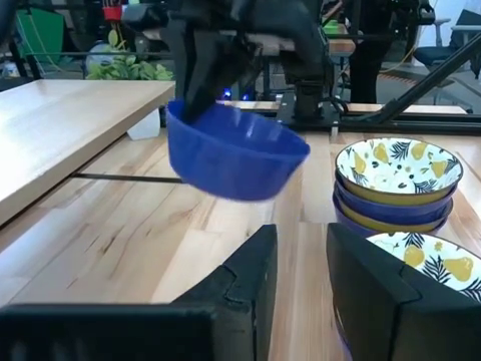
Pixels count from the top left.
Prompt: To protect a centred gripper from the blue bowl at pixel [398, 215], on which side should a bumper pad go, left or right?
Response: right

Prompt: In a horizontally flipped print of this photo, which half, left or right, should you tell a friend to check for the part of the blue bowl at pixel [398, 215]?
Response: left

